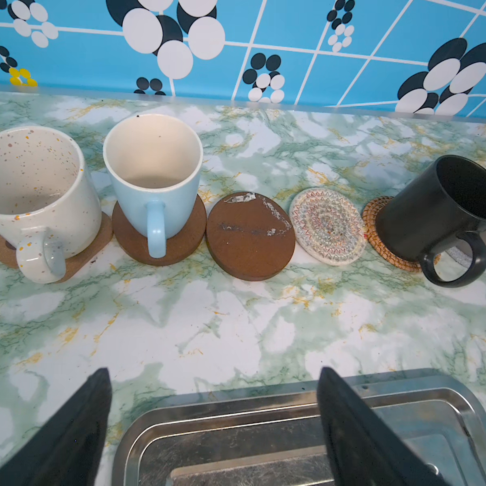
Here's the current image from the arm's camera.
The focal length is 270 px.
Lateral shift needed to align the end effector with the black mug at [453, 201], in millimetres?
right 238 millimetres

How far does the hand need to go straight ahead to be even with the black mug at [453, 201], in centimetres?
18.4 centimetres

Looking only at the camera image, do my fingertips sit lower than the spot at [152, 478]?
no

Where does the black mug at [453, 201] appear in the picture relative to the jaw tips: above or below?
above

